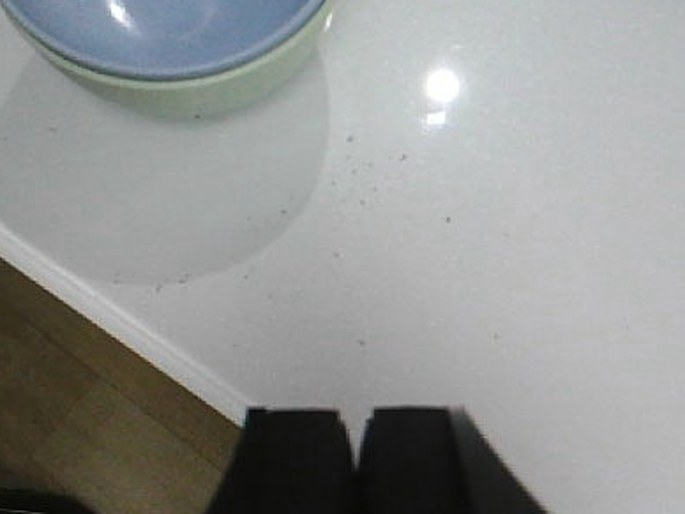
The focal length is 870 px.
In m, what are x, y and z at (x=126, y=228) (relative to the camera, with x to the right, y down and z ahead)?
(-0.086, -0.011, 0.344)

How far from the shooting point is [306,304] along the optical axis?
0.333 meters

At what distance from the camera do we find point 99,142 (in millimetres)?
358

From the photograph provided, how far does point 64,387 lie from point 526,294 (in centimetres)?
95.4

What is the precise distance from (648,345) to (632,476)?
49 millimetres

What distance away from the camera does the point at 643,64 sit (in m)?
0.373

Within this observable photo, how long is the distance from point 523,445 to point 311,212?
12.0 centimetres

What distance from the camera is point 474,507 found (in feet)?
0.290

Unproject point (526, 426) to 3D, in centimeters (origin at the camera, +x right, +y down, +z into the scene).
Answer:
(6.7, 6.1, 31.7)

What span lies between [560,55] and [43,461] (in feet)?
3.170

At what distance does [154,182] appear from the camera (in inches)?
13.84

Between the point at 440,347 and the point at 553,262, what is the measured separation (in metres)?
0.057

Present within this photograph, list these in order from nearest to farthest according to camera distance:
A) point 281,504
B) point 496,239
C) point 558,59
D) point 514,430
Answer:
point 281,504
point 514,430
point 496,239
point 558,59

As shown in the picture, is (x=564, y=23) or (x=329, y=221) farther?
(x=564, y=23)

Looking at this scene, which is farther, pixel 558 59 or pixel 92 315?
pixel 558 59

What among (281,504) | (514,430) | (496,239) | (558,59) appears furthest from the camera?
(558,59)

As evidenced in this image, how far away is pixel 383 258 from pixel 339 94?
7.6 cm

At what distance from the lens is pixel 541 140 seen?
359 mm

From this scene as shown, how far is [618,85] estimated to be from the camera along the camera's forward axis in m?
0.369

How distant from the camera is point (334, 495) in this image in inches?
3.63

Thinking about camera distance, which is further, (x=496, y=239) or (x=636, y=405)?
(x=496, y=239)

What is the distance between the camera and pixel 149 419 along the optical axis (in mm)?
1145

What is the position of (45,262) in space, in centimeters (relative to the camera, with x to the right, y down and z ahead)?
(-11.6, 0.2, 34.0)
